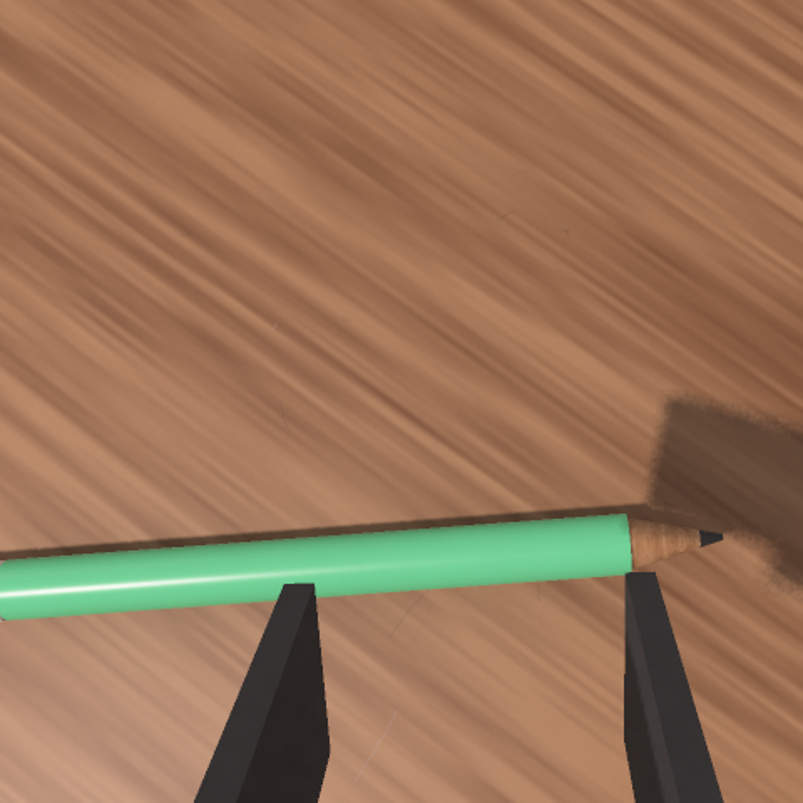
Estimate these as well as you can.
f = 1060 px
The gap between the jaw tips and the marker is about 4 inches.
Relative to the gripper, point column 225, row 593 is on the left.
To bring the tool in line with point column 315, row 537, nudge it left.
